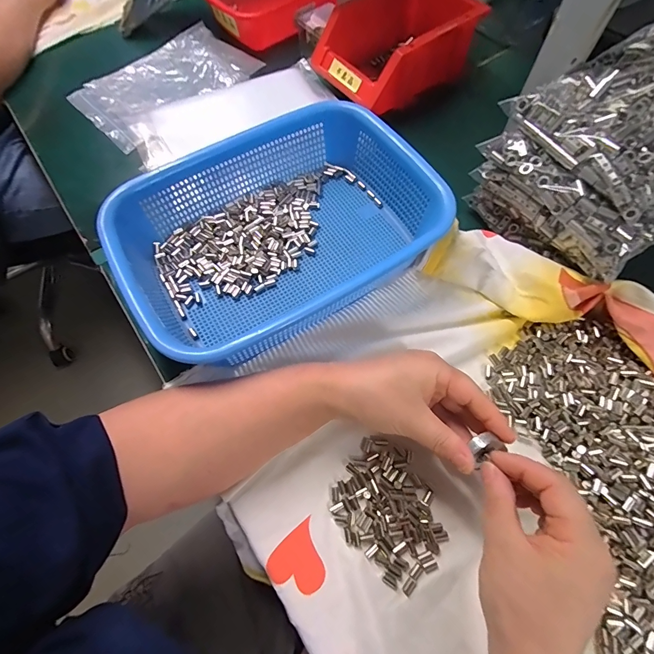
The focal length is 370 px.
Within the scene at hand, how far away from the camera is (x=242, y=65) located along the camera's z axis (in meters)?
0.517

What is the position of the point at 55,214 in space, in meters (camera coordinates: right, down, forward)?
(-0.561, -0.232, 0.768)

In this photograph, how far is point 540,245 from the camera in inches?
14.59

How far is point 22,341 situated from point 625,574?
4.527ft

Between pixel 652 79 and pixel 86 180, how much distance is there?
1.981ft

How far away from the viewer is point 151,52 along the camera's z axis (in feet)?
1.797

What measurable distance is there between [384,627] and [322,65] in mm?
591

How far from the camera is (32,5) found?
567 mm

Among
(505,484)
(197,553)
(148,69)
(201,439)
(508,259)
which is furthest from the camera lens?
(148,69)

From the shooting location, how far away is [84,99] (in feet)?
1.666

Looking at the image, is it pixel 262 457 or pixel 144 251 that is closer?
pixel 262 457

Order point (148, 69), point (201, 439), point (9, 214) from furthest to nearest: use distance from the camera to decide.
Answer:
1. point (9, 214)
2. point (148, 69)
3. point (201, 439)

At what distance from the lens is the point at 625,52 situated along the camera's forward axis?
1.039ft

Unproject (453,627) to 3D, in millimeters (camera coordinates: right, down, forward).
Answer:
(91, 215, 266)

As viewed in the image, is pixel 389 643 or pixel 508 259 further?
pixel 508 259

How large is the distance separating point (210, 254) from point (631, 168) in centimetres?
36.7

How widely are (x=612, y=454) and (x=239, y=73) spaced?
61.4cm

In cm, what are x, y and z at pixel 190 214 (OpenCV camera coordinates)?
(-14.5, -12.0, 39.5)

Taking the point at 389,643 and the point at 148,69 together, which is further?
the point at 148,69

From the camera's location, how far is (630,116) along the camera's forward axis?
0.287 meters

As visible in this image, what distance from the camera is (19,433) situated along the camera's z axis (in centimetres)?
24.8

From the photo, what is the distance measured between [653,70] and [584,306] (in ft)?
0.640

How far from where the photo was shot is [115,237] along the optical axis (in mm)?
336
